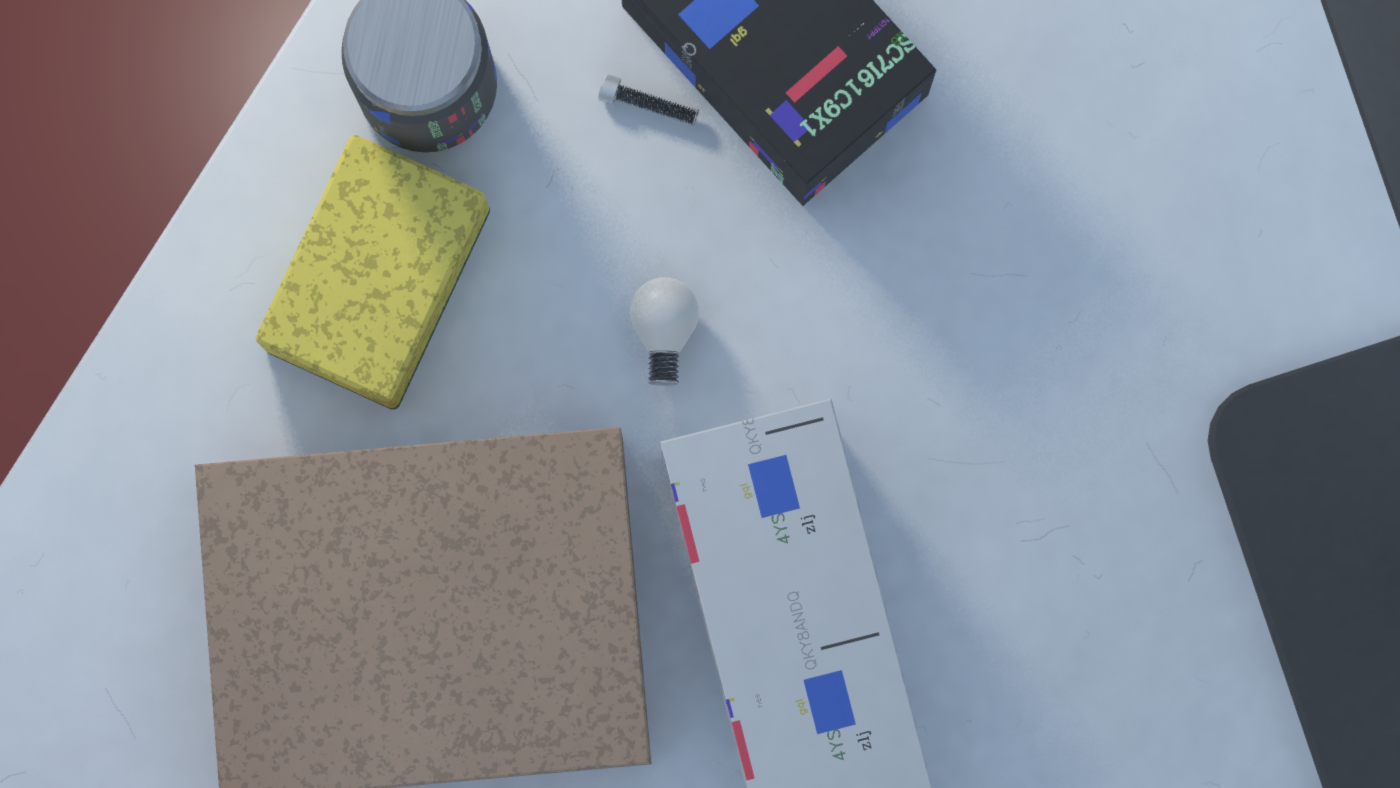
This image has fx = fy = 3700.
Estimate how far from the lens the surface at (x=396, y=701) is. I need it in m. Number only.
1.57
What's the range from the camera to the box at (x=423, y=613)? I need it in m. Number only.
1.57
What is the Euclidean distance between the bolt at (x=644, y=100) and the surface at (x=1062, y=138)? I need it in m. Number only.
0.19
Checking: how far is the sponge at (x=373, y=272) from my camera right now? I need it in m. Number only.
1.60
